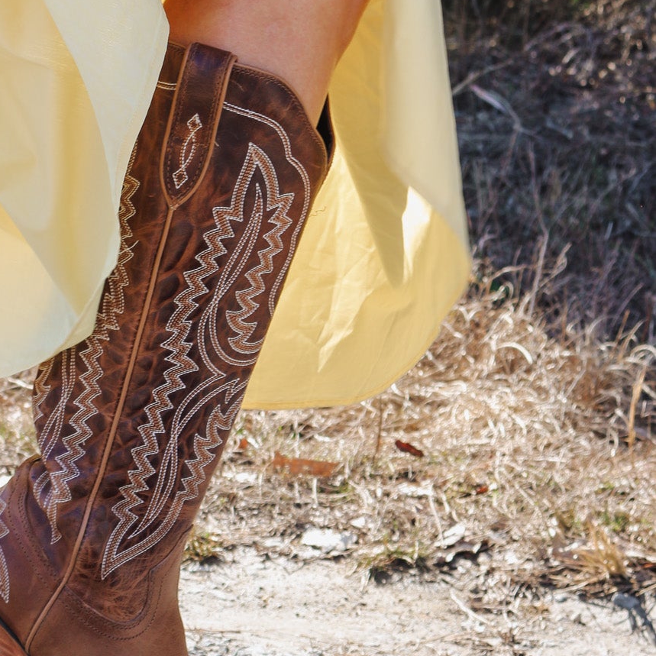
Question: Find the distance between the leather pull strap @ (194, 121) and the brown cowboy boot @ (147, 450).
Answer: 20cm

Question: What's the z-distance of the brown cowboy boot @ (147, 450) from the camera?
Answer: 129cm

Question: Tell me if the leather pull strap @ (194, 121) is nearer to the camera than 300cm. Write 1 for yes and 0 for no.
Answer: 1

